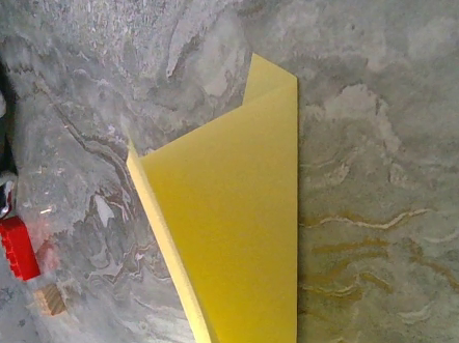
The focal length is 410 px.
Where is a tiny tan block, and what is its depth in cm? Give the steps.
Pixel: (49, 299)
Edge pixels: (43, 288), (55, 314)
Size in the image = √((55 - 43)² + (314 - 288)²) = 29 px
Actual size ≈ 2.9 cm
Depth = focal length · actual size / size in the image = 410 · 2.9 / 29 = 41.0 cm
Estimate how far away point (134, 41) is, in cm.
14.1
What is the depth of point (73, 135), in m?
0.220
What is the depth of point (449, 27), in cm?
6.6
